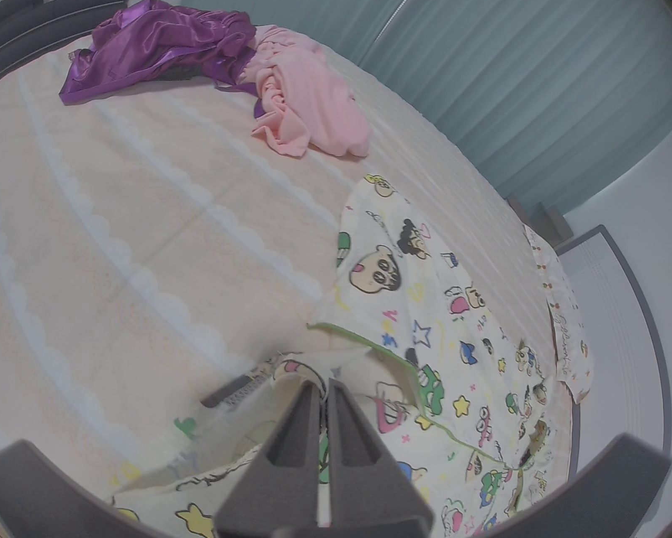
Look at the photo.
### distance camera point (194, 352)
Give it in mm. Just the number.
107

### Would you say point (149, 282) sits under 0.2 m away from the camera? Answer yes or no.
Yes.

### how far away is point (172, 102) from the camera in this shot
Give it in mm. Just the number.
178

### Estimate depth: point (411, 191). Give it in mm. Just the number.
339

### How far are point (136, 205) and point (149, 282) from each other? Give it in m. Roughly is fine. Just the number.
0.07

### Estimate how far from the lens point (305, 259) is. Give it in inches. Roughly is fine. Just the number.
7

